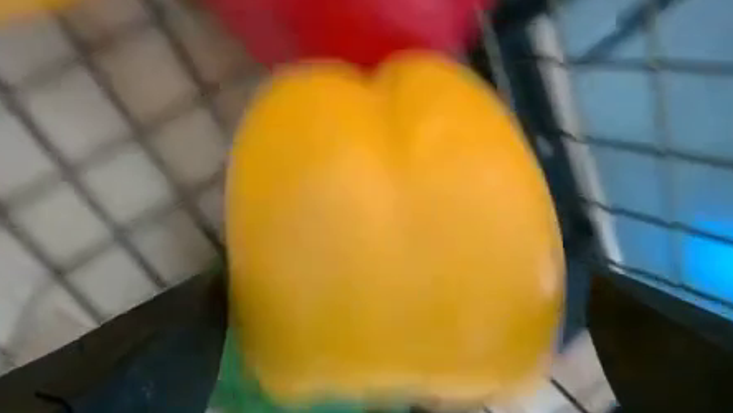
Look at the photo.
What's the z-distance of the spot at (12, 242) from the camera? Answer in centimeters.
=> roughly 17.4 cm
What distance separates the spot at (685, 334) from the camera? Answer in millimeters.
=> roughly 78 mm
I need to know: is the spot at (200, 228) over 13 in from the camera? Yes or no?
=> no
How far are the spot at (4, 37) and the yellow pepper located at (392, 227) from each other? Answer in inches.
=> roughly 5.4 in
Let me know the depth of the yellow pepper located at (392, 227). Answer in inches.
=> roughly 3.8 in
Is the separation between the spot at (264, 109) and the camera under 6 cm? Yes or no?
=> no
